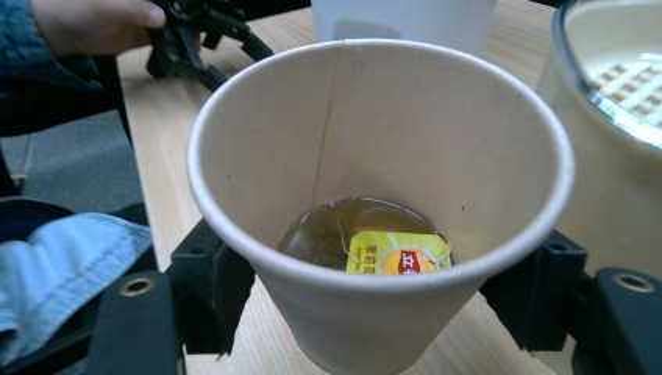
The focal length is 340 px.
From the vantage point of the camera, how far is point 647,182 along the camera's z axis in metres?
0.093

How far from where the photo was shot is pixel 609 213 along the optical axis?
106mm

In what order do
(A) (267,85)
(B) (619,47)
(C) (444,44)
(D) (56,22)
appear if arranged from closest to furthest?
1. (A) (267,85)
2. (B) (619,47)
3. (C) (444,44)
4. (D) (56,22)

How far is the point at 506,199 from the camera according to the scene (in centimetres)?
8.1

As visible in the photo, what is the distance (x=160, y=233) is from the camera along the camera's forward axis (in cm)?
23.3

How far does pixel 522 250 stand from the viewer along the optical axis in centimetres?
5.0

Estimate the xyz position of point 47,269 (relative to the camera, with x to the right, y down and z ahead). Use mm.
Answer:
(-215, 63, 256)

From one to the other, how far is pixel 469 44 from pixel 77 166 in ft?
4.914

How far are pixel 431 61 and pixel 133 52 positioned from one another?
1.642ft

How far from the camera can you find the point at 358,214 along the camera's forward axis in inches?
5.28

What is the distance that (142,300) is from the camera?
60mm

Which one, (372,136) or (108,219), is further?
(108,219)

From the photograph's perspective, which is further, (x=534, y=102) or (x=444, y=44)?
(x=444, y=44)

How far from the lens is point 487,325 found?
177mm

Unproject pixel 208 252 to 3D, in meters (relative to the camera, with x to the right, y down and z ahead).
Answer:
(-0.025, 0.013, 0.069)

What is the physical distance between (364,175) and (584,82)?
0.076 meters

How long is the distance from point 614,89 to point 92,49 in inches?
17.05
